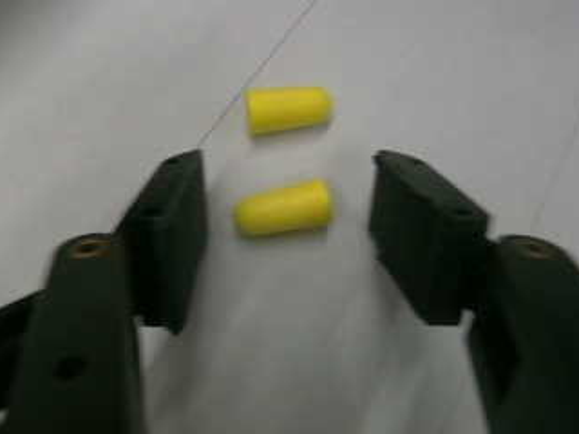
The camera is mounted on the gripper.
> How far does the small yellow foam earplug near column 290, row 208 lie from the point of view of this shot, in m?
About 0.099 metres.
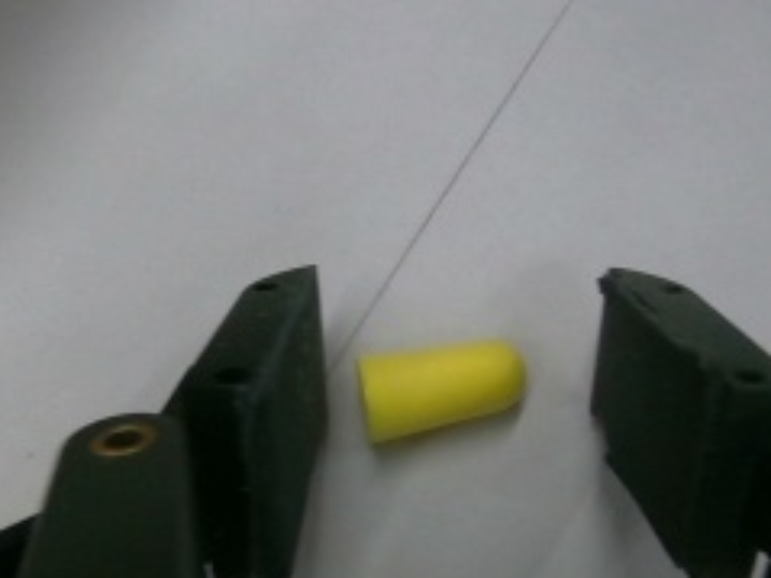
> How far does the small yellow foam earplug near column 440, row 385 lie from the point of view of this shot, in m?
About 0.098 metres.
